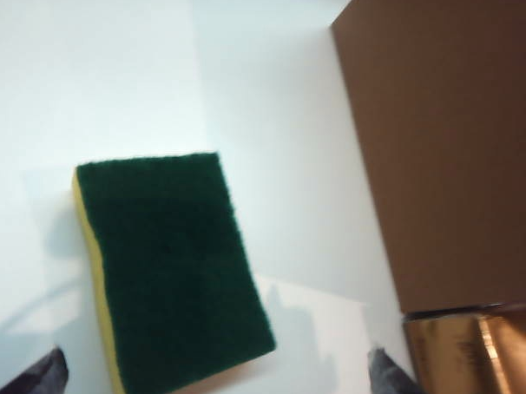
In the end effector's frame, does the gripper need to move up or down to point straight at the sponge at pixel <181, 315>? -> Down.
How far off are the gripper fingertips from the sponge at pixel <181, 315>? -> 7.8 centimeters.
